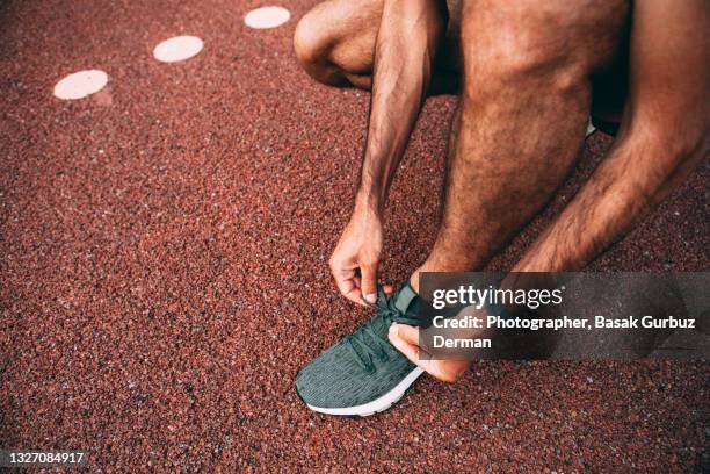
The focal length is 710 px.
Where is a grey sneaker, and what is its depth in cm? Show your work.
Position in the image: (364, 364)
Edges: (319, 411), (422, 300)
Size in the image = √((422 − 319)² + (411 − 300)²) = 151 px
Real size ≈ 18.0 cm
Distance = focal length × real size ÷ size in the image = 710 × 18.0 ÷ 151 = 84.6 cm
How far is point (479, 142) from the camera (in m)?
0.675
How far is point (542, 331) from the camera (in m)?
0.900
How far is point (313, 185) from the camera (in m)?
1.079
